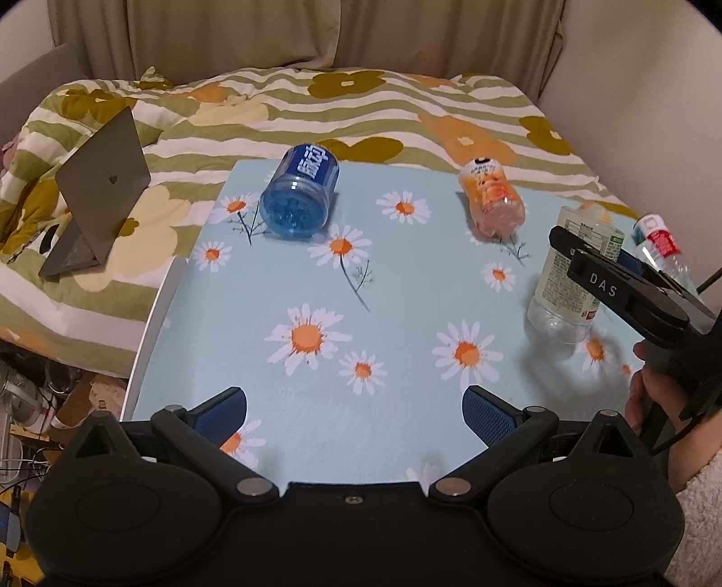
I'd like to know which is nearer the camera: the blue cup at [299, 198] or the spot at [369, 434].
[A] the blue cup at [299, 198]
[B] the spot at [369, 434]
B

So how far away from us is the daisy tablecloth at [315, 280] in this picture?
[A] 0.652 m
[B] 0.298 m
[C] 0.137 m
B

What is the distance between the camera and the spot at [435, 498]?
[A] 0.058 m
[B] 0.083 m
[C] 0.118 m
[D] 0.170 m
A

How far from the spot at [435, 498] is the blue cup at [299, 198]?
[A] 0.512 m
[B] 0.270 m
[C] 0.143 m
B

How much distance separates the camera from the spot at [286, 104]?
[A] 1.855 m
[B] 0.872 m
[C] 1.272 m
B

